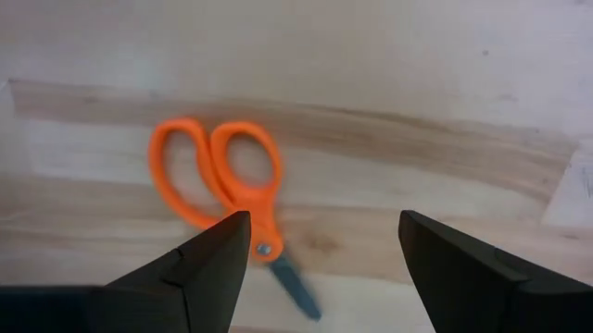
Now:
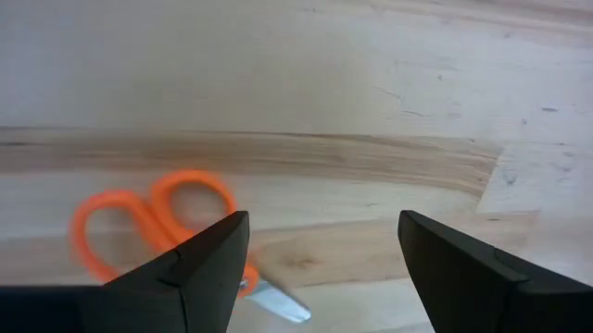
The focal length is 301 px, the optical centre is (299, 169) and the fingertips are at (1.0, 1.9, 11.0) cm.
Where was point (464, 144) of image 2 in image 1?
[523, 135]
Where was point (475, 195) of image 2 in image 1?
[540, 200]
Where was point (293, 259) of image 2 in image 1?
[315, 241]
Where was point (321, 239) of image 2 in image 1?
[344, 223]
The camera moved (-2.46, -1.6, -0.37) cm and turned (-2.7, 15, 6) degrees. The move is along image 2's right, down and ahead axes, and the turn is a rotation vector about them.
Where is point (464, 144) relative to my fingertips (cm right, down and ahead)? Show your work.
Same point in image 1: (523, 135)
Lens distortion: small
With the camera's turn undone = (523, 135) rotated by (2.7, -15, -6) degrees = (415, 110)
Parallax in x = 415 − 464 = -49 px
Pixels from centre = 415 − 299 = 116 px
Depth = (focal length × move right − pixels from centre × move ahead) ÷ parallax = (301 × (-2.46) − 116 × (-0.37)) ÷ (-49) = (-740.46 − (-42.92)) ÷ (-49) = -697.54 ÷ (-49) = 14.2 cm
Right of the camera = (x − centre x) × depth ÷ focal length = (464 − 299) × 14.2 ÷ 301 = 7.8 cm
Down from the camera = (y − centre y) × depth ÷ focal length = (144 − 169) × 14.2 ÷ 301 = -1.2 cm
Offset = (right, down, depth) − fingertips = (7.8, -1.2, 14.2) − (1.0, 1.9, 11.0) = (6.8, -3.1, 3.2) cm
Would the fingertips close on that exact spot? no
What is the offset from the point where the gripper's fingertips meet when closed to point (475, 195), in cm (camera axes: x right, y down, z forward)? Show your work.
Same point in image 1: (540, 200)
Lens distortion: small
With the camera's turn undone = (540, 200) rotated by (2.7, -15, -6) degrees = (432, 164)
Parallax in x = 432 − 475 = -43 px
Pixels from centre = 432 − 299 = 133 px
Depth = (focal length × move right − pixels from centre × move ahead) ÷ parallax = (301 × (-2.46) − 133 × (-0.37)) ÷ (-43) = (-740.46 − (-49.21)) ÷ (-43) = -691.25 ÷ (-43) = 16.1 cm
Right of the camera = (x − centre x) × depth ÷ focal length = (475 − 299) × 16.1 ÷ 301 = 9.4 cm
Down from the camera = (y − centre y) × depth ÷ focal length = (195 − 169) × 16.1 ÷ 301 = 1.4 cm
Offset = (right, down, depth) − fingertips = (9.4, 1.4, 16.1) − (1.0, 1.9, 11.0) = (8.4, -0.5, 5.1) cm
Would the fingertips close on that exact spot? no
